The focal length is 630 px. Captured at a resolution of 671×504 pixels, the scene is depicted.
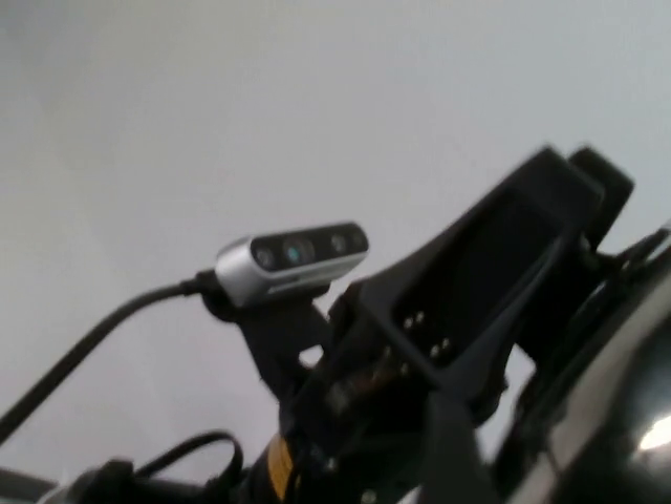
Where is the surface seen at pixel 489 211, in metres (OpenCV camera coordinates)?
(0.051, -0.018, 0.209)

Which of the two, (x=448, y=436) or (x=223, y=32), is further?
(x=223, y=32)

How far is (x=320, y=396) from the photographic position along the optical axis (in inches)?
9.11

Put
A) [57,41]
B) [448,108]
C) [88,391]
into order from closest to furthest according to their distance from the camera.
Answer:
[448,108], [57,41], [88,391]

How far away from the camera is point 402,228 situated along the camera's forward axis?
88.2 centimetres

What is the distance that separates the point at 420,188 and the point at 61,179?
0.702 m

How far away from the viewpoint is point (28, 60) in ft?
3.843

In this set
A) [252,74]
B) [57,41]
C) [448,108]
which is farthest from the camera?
[57,41]

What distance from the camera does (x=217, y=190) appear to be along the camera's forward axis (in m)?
1.031

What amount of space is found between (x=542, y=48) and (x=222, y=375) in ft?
2.662

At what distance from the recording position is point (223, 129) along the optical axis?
1.006 meters

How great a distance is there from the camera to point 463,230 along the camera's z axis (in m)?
0.211

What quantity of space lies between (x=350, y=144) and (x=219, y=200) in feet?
0.831

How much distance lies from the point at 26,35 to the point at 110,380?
2.179 feet

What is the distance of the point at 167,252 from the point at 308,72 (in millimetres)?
399

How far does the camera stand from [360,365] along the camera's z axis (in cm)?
22.4

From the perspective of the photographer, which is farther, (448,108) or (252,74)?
(252,74)

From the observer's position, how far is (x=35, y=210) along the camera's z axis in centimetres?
118.4

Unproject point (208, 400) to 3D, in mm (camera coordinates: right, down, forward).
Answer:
(-246, 264, 1250)

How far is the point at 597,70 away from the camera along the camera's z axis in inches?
28.97

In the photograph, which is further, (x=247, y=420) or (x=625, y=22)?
(x=247, y=420)

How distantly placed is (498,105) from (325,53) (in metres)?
0.265

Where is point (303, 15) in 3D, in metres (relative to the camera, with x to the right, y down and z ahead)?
(-0.043, -0.359, 0.918)
